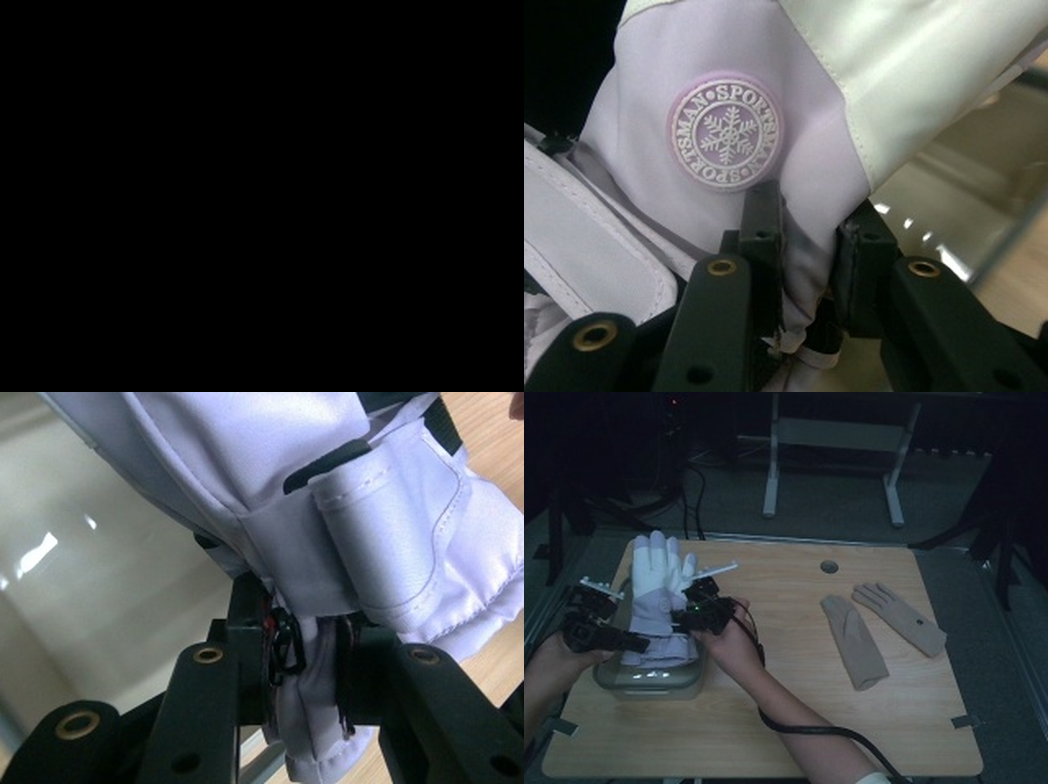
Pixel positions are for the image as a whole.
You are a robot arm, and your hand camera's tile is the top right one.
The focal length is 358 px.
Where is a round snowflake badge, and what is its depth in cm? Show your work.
Position in the image: (725, 133)
Edge pixels: (725, 77), (725, 187)
Apparent size = 187 - 77 = 110 px
True size ~ 2.7 cm
Depth = focal length * true size / apparent size = 358 * 2.7 / 110 = 8.8 cm
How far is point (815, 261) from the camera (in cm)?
9.2
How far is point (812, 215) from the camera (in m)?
0.092
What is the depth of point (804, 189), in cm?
9.2
